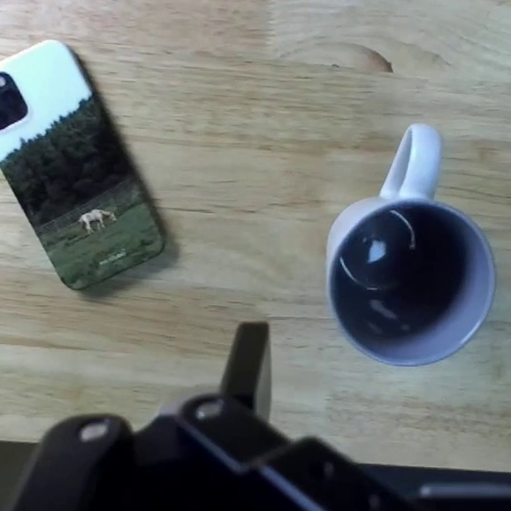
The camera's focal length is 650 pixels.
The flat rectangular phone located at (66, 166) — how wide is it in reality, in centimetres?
Just about 7.8 centimetres.
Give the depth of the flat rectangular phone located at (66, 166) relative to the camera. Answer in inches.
The depth is 16.3 inches.
